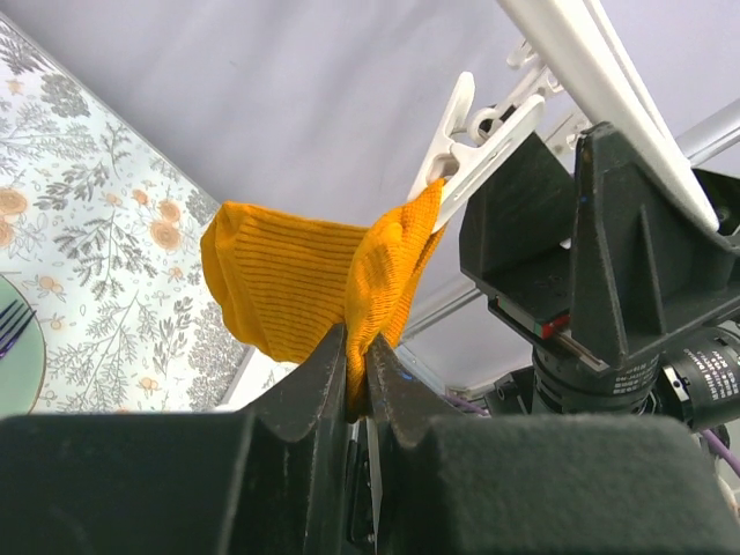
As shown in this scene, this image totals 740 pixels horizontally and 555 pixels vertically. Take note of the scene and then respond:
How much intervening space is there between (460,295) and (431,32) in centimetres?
40.3

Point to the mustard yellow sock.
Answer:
[283,278]

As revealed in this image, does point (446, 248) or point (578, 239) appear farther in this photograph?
point (446, 248)

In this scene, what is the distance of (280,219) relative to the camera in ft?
0.494

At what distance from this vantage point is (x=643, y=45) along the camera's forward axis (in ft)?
1.631

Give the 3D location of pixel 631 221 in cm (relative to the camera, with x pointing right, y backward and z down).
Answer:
(10.0, -16.6, -2.2)

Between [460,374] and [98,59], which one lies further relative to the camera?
[460,374]

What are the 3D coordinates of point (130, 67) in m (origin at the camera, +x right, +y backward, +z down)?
(-0.298, -0.578, -0.276)

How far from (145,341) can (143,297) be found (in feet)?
0.170

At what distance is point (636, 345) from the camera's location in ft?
0.583

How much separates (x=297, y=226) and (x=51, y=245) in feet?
1.322

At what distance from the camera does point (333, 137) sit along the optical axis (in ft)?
2.016

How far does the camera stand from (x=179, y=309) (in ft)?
1.705

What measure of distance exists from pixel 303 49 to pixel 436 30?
0.160 metres

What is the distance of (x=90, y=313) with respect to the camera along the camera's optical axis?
17.16 inches

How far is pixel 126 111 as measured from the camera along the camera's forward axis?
61.3 centimetres

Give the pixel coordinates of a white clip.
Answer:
(480, 139)

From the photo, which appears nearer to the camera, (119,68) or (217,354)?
(217,354)

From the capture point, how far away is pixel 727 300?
18.9 cm
